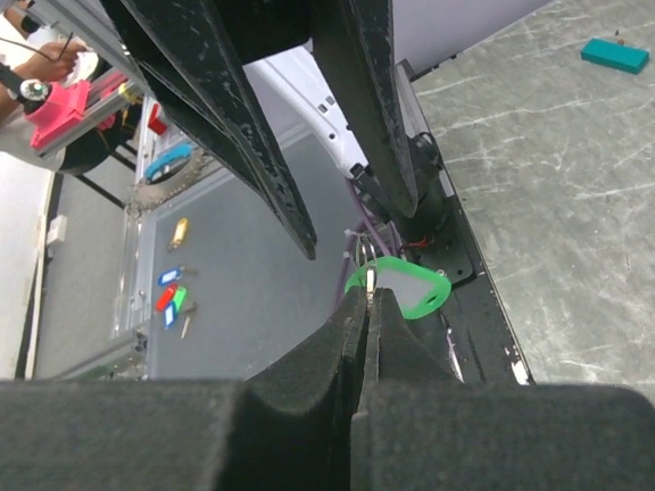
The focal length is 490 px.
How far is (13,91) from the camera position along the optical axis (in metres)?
1.22

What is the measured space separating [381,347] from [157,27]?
0.09 m

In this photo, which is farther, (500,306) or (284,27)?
(500,306)

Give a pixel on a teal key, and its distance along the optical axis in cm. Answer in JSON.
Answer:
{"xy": [615, 55], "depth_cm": 54.2}

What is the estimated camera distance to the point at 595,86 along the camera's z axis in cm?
55.3

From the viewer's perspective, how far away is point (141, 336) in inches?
30.61

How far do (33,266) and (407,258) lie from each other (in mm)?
2704

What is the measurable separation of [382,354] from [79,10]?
0.67 metres

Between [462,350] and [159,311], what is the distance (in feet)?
1.59

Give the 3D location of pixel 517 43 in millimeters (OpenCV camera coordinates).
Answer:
(264, -281, 650)

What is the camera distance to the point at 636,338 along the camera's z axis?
41.4 centimetres

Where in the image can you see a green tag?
[407,286]

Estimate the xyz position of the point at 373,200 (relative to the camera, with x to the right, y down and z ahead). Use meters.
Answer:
(0.047, -0.045, 0.492)

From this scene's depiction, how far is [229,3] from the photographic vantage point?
0.16 meters

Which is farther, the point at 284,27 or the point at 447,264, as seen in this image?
the point at 447,264

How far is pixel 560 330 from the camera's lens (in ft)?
1.49

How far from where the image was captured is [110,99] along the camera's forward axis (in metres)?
1.22

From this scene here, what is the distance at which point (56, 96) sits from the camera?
126.4cm

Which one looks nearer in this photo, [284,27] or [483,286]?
[284,27]
